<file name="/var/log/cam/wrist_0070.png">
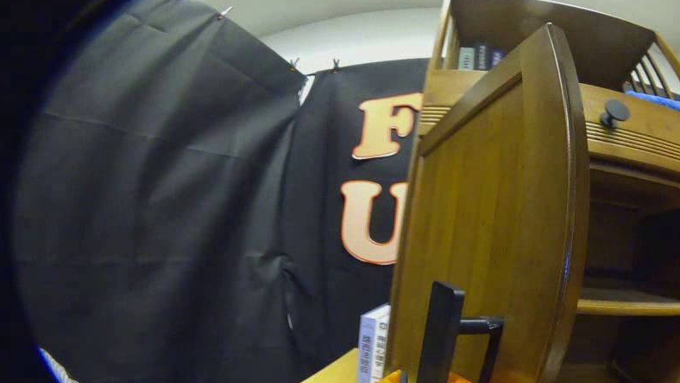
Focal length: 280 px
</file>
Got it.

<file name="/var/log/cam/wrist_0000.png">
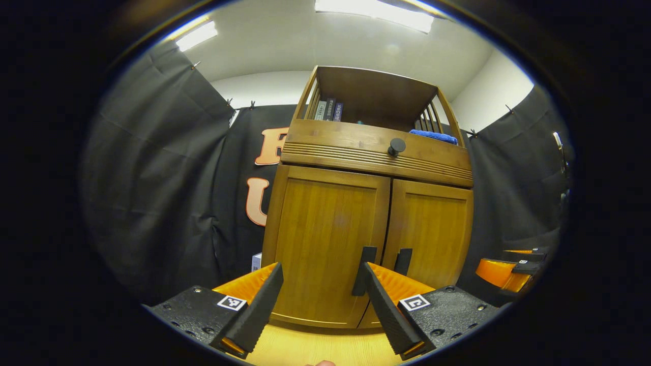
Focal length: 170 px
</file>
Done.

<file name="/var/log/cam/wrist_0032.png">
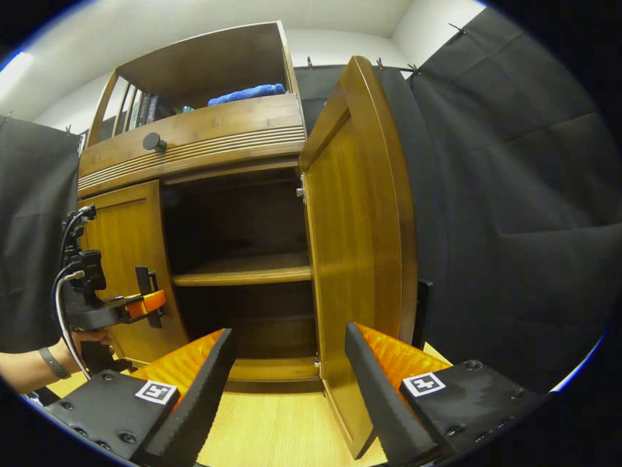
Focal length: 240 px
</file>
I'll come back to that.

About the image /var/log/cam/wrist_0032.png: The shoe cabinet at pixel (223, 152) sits 38.9 centimetres from the camera.
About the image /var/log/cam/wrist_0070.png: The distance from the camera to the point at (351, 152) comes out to 37.6 centimetres.
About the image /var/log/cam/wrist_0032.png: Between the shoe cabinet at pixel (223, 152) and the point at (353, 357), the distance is 41.8 centimetres.
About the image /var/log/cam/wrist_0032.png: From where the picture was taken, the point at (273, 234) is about 77.0 centimetres away.
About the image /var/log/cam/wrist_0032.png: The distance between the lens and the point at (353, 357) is 11.7 centimetres.
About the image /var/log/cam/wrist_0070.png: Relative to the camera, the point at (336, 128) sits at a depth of 39.3 centimetres.
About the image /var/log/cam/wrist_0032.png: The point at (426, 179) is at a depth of 95.5 centimetres.
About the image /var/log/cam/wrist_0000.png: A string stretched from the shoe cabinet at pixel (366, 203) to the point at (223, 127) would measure 106.6 centimetres.
